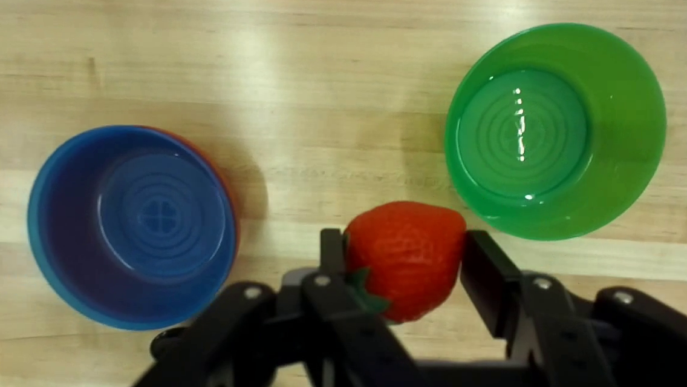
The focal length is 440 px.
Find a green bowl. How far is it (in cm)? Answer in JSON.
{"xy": [556, 127], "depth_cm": 29.1}
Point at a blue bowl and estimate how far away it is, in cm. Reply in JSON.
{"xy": [131, 219], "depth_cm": 29.6}
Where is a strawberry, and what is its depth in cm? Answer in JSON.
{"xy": [406, 234], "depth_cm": 15.3}
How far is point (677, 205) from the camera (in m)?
0.298
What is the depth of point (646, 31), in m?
0.279
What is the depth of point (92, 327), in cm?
33.5
